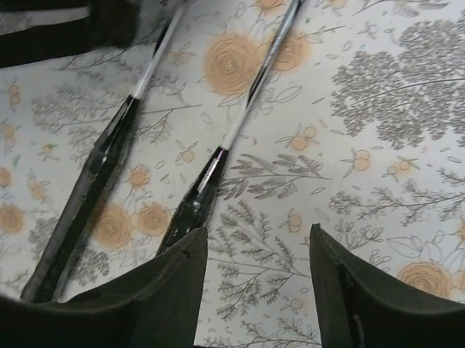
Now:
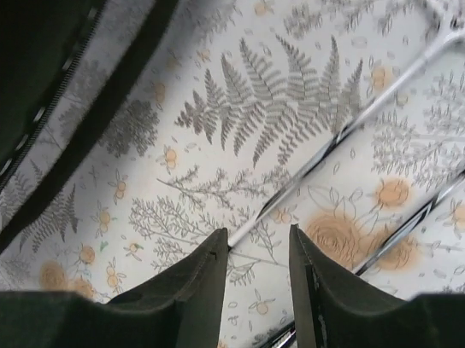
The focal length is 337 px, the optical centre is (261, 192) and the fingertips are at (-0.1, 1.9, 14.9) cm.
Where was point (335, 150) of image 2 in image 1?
out of view
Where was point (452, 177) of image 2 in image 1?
out of view
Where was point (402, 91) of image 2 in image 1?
out of view
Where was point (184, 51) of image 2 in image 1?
out of view
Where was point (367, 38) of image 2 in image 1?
out of view
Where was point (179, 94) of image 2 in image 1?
out of view
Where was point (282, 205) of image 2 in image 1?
[174, 45]
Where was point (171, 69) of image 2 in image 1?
out of view
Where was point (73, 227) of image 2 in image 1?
out of view
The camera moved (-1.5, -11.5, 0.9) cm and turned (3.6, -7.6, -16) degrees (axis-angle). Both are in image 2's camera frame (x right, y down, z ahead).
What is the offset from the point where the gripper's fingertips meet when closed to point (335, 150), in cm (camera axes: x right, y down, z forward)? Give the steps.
Match in image 1: out of view, so can't triangulate
Depth by eye ~ 24.4 cm
Right of the camera = (x - centre x) * depth / focal length = (335 - 261) * 24.4 / 337 = 5.4 cm
Down from the camera = (y - centre y) * depth / focal length = (150 - 192) * 24.4 / 337 = -3.0 cm
Offset = (right, down, depth) - fingertips = (5.4, -3.0, 24.4) - (-0.1, 1.9, 14.9) = (5.5, -4.9, 9.5) cm
Between the fingers? no
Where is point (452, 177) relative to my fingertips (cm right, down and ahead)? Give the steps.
Match in image 1: out of view, so can't triangulate
Depth by eye ~ 21.8 cm
Right of the camera ~ 12.5 cm
Down from the camera ~ -0.9 cm
Offset = (right, down, depth) - fingertips = (12.5, -0.9, 21.8) - (-0.1, 1.9, 14.9) = (12.6, -2.8, 6.9) cm
Between the fingers? no
